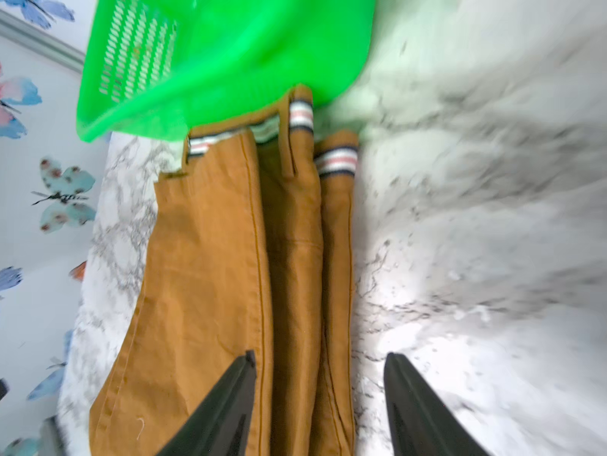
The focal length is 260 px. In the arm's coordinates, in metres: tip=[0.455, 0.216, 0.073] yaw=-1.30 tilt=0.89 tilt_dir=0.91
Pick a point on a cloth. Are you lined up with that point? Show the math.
Cloth: at (231, 296)
Going straight down, the gripper lands at: (387, 344)
Offset right in the picture ≈ -0.087 m
Offset up in the picture ≈ 0.022 m
Picture right, in the arm's axes = (cos(yaw), sin(yaw)) = (cos(-1.30), sin(-1.30)) = (0.267, -0.964)
Picture up, in the arm's axes = (-sin(yaw), cos(yaw)) = (0.964, 0.267)
Move = offset right × picture right + offset up × picture up = -0.087 × (0.267, -0.964) + 0.022 × (0.964, 0.267) = (-0.002, 0.090) m
Target = tip + move = (0.455, 0.216) + (-0.002, 0.090) = (0.453, 0.306) m
Length of the move = √((-0.002)² + 0.090²) = 0.090 m
Lined up (within 0.02 m)? 0.090 ≥ 0.02, so no
